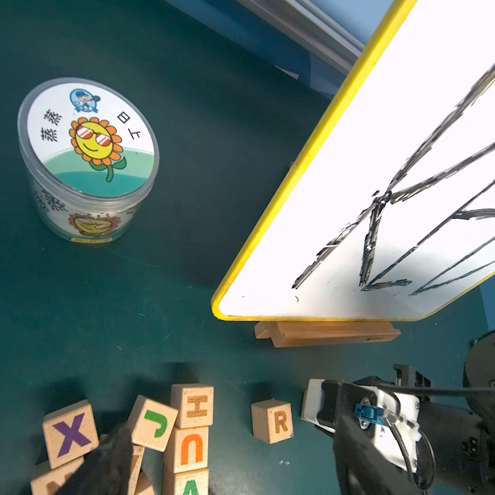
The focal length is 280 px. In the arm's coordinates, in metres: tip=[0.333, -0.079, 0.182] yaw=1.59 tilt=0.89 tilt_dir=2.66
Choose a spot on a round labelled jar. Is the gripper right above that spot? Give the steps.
Round labelled jar: pixel (88, 158)
Going straight down, the gripper lands at: (129, 384)
Gap right in the image ≈ -0.054 m
Gap up in the image ≈ 0.134 m
Image right, in the arm's axes = (cos(yaw), sin(yaw)) = (cos(1.59), sin(1.59)) = (-0.019, 1.000)
Image up, in the arm's axes = (-sin(yaw), cos(yaw)) = (-1.000, -0.019)
Move = gap right · image right + gap up · image up = -0.054 · (-0.019, 1.000) + 0.134 · (-1.000, -0.019) = (-0.133, -0.057) m
New position = tip + move = (0.333, -0.079) + (-0.133, -0.057) = (0.200, -0.136) m
Distance to move = √((-0.133)² + (-0.057)²) = 0.145 m
Lined up (within 0.02 m)? 0.145 ≥ 0.02, so no
